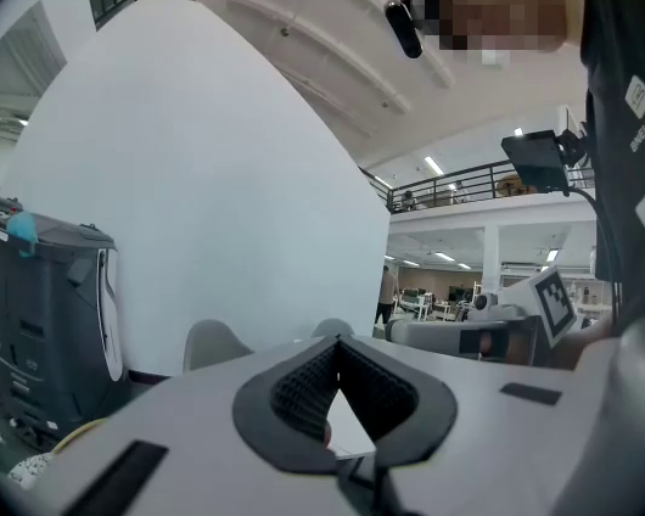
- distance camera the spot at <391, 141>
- 4.54 metres
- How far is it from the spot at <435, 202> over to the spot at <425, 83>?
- 3.30 metres
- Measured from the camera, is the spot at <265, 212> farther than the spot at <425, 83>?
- No
